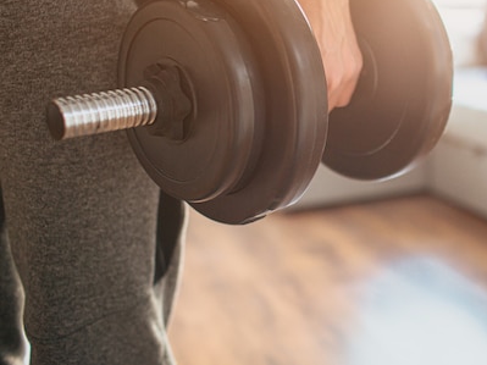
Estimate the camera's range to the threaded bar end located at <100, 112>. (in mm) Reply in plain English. 808mm.
